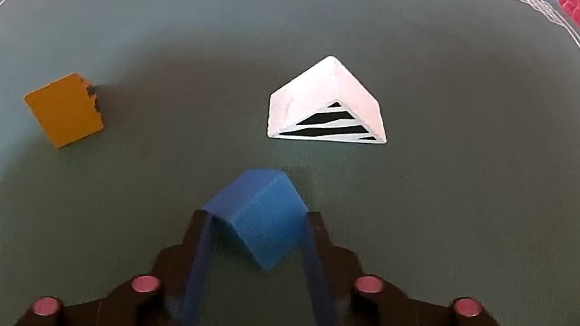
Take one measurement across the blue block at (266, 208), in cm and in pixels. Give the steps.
Physical size ≈ 2.8 cm
Endpoints: (237, 237), (292, 183)
Size in pixels = √((292 − 237)² + (237 − 183)²) = 77 px
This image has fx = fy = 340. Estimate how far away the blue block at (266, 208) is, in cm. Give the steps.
Depth = focal length × physical size / size in pixels = 340 × 2.8 / 77 = 12.4 cm
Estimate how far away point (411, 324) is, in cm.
6.1
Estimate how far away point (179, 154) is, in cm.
15.7
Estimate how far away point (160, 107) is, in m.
0.179
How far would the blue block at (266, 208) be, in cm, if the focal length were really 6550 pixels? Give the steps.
Depth = focal length × physical size / size in pixels = 6550 × 2.8 / 77 = 238.2 cm
